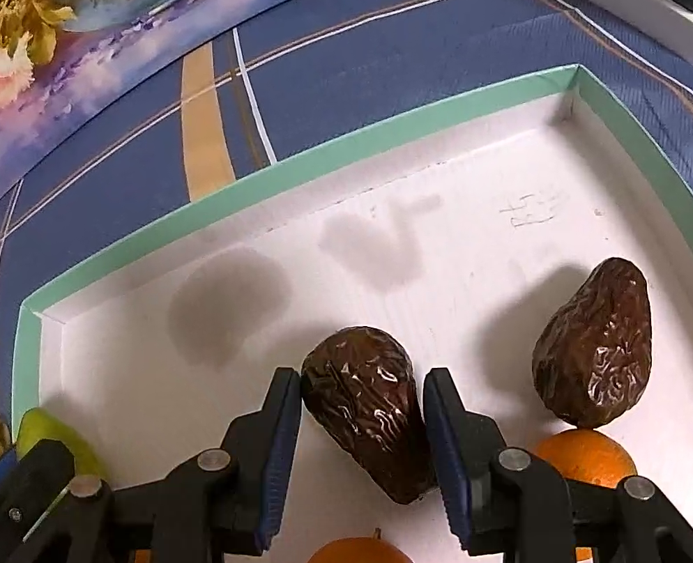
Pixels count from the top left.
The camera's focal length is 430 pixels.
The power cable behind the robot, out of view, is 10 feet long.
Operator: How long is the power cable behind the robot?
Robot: The power cable is 10 feet long.
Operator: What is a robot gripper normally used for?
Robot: Grasping and moving objects
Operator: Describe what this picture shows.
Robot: A black two-fingered gripper is around a wrinkled dark brown fruit in a shallow white box with a green rim, with another wrinkled brown fruit, orange fruits and a green item nearby, on a blue cloth with white and tan stripes.
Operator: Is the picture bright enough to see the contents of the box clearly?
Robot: Yes, it's well lit
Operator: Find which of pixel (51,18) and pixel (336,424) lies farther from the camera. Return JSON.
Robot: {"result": "pixel (51,18)"}
